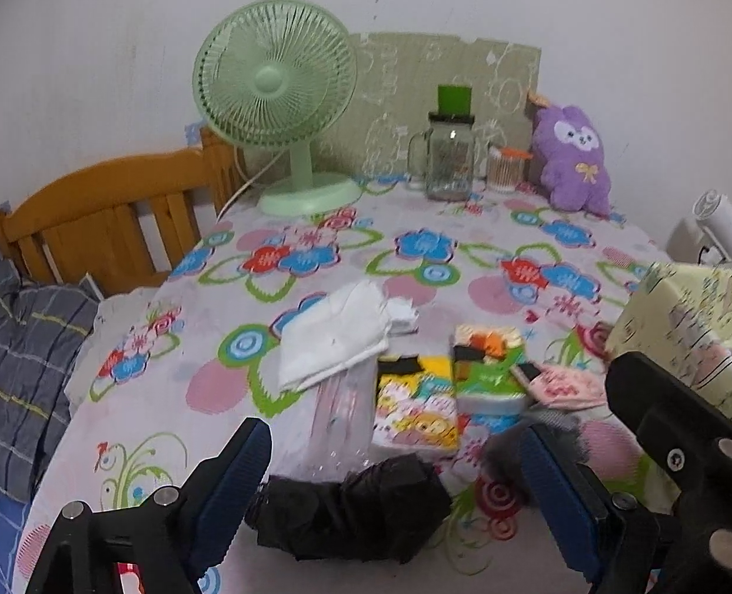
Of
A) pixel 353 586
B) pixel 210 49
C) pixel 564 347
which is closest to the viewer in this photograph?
pixel 353 586

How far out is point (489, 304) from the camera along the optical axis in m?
0.326

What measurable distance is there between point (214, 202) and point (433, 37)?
512mm

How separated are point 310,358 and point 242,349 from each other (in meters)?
0.083

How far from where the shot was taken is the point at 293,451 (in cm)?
21.4

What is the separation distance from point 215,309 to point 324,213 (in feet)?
0.802

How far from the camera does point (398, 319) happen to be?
28.9cm

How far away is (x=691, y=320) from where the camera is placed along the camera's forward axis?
0.497 ft

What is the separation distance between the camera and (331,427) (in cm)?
21.0

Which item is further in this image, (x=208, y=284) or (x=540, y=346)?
(x=208, y=284)

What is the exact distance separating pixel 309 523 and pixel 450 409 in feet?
0.346

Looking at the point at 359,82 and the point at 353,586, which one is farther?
the point at 359,82

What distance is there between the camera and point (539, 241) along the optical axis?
1.418 ft

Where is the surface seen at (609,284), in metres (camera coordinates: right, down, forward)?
(0.276, -0.019, 0.345)

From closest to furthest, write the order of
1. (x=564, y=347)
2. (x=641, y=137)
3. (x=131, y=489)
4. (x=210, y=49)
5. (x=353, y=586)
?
(x=353, y=586), (x=131, y=489), (x=564, y=347), (x=210, y=49), (x=641, y=137)

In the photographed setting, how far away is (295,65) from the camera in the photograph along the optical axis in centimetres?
36.5

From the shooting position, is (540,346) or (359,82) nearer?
(540,346)

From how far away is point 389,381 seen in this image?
0.742 ft

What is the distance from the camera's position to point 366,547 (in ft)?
0.475

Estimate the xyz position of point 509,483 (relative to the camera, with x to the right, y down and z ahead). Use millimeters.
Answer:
(84, 110, 182)

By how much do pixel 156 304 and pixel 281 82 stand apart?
0.296 meters

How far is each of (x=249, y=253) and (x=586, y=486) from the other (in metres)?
0.433

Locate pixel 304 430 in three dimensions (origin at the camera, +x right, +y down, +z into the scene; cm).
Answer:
(-4.2, 8.8, 22.8)
